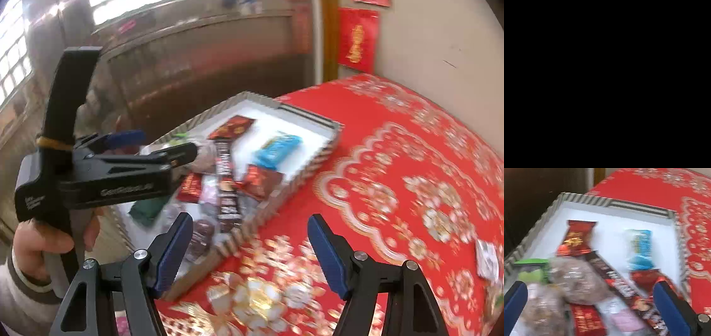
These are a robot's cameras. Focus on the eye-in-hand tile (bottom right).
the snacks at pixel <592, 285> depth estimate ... 17.5 cm
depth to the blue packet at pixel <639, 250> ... 23.0 cm
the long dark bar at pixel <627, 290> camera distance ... 18.3 cm
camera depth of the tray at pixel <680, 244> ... 23.8 cm
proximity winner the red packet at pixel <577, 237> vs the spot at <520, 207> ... the red packet at pixel <577, 237>
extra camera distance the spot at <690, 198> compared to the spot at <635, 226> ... 11.3 cm
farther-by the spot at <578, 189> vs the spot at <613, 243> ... 48.4 cm
